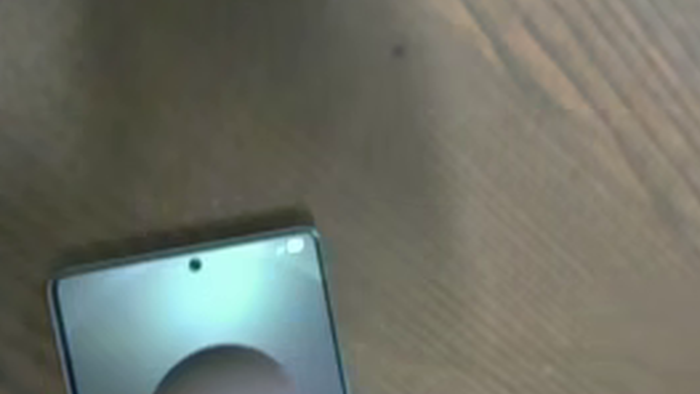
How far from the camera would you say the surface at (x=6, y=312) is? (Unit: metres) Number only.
0.228

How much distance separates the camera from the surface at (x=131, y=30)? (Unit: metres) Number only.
0.253

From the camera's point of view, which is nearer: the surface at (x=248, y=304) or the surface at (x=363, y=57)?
surface at (x=248, y=304)

